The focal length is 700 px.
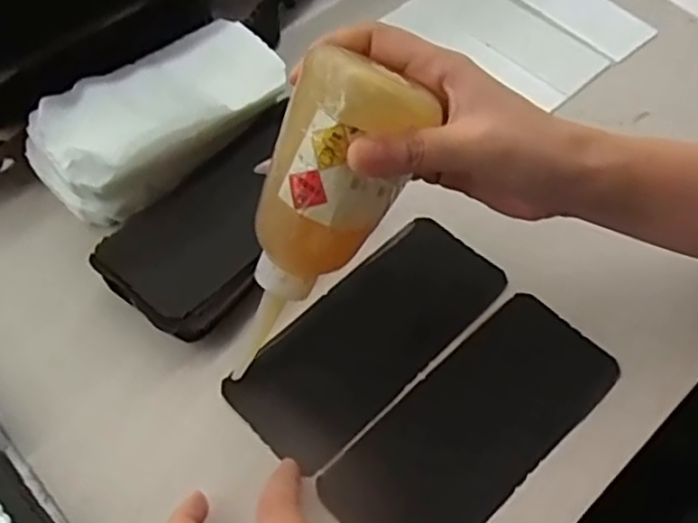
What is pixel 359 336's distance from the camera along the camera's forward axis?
50.8cm

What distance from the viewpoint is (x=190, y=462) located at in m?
0.348

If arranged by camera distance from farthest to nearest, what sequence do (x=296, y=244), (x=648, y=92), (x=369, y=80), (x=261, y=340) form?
(x=648, y=92) → (x=261, y=340) → (x=296, y=244) → (x=369, y=80)

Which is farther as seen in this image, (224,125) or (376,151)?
(224,125)

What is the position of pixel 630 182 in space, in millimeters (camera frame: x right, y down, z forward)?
(135, -38, 334)

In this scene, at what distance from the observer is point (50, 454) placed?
13.67 inches

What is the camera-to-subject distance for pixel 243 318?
14.89 inches

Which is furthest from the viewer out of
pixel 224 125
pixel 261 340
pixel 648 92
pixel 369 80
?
pixel 648 92

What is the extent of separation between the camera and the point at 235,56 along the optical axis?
0.438m

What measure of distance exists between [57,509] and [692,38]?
52.1 centimetres

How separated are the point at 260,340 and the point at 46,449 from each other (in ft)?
0.389

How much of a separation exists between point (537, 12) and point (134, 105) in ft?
1.037

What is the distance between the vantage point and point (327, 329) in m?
0.512

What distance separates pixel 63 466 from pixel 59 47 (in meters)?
0.246

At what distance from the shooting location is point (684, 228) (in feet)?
1.172

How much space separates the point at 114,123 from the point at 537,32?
315 millimetres

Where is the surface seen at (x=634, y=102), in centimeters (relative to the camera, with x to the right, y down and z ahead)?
(19.9, -11.1, 48.8)

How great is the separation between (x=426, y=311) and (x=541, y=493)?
7.37 inches

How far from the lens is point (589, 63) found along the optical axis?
506 millimetres

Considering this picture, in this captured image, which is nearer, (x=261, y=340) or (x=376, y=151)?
(x=376, y=151)

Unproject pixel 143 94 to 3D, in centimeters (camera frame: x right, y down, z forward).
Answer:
(-12.1, -9.9, 41.2)

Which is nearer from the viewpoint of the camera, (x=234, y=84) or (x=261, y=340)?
(x=261, y=340)

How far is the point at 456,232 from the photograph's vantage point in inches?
16.68
